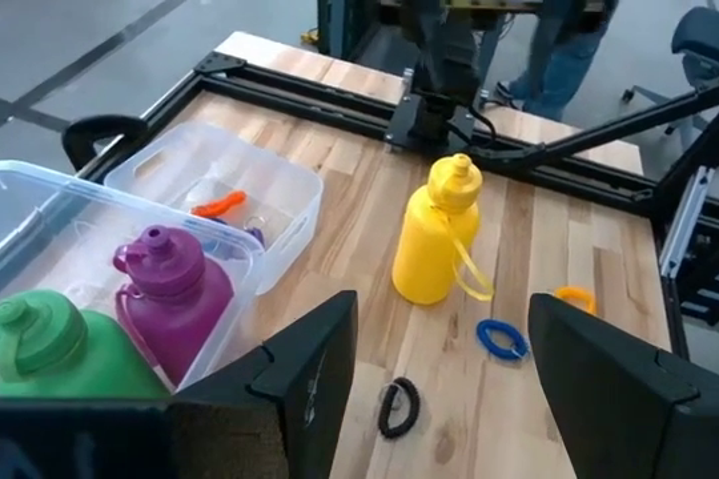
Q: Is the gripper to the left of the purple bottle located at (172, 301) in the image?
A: nope
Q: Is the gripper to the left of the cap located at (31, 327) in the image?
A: nope
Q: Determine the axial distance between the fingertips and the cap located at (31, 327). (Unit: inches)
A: 4.3 inches
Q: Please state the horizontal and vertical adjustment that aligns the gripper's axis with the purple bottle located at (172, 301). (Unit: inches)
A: left by 6.7 inches / down by 3.2 inches
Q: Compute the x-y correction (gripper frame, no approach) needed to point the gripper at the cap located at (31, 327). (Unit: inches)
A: left by 8.5 inches / down by 2.7 inches
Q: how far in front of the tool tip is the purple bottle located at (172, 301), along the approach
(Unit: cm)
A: 16.6 centimeters
